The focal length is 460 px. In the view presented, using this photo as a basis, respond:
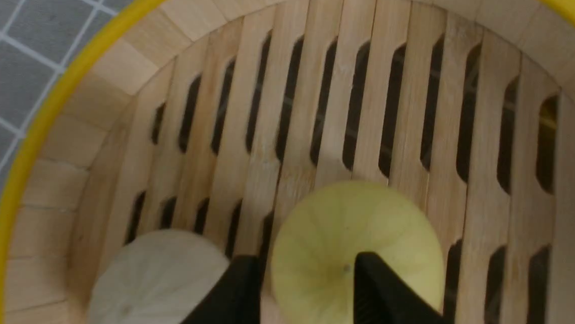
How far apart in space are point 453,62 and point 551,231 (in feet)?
0.236

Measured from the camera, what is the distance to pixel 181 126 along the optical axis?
0.669ft

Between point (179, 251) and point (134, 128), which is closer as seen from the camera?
point (179, 251)

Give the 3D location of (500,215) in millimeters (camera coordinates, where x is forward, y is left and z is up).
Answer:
(167, -76, -19)

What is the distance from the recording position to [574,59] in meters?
0.155

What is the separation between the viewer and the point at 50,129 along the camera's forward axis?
0.177 m

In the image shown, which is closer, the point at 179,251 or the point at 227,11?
the point at 179,251

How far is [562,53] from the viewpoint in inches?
6.26

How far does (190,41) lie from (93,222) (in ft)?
0.297

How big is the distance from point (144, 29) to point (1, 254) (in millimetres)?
102

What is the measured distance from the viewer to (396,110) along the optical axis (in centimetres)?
18.4

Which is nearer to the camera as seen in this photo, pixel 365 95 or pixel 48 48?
pixel 365 95

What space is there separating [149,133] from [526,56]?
0.514ft

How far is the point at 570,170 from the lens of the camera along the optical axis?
6.44 inches

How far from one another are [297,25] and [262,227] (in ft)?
0.291

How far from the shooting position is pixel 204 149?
0.646ft

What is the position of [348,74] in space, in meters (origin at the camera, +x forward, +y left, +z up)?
(0.192, -0.025, 0.036)

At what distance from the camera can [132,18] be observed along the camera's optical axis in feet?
0.583

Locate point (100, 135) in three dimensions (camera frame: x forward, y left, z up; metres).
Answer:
(0.203, 0.083, 0.012)

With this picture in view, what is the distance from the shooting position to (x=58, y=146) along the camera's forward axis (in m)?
0.185

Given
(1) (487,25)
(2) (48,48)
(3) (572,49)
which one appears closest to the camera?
(3) (572,49)

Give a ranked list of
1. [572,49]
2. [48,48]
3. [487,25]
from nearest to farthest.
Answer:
[572,49] → [487,25] → [48,48]

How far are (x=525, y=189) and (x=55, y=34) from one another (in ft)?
0.810
